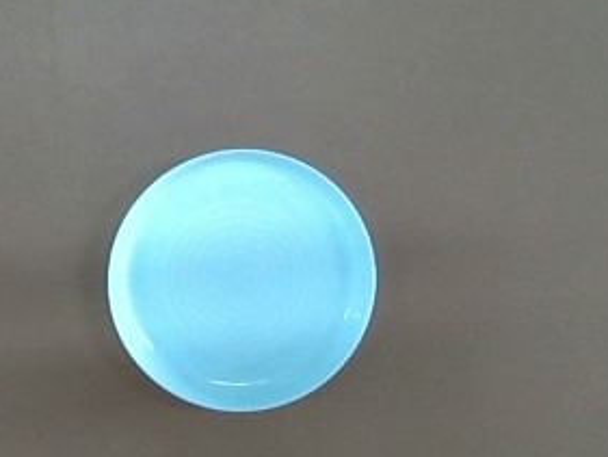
Please tell me the depth of the spot at pixel (563,189) as seen from the camera. Answer: 625 millimeters
How far off is the spot at pixel (22,325) from whoever took this picture? Answer: 573 millimeters
Find the distance between the spot at pixel (107,345) and the camera. Answer: 585 millimeters
depth from camera for the spot at pixel (221,436) Answer: 609 millimeters
How far does the camera sit from the spot at pixel (455,440)? Answer: 639 millimeters
Report the depth value at the spot at pixel (355,16). Answer: 582 millimeters
What is the true 3D distance from the spot at pixel (22,325) to the spot at pixel (563,189)? Answer: 393 millimeters
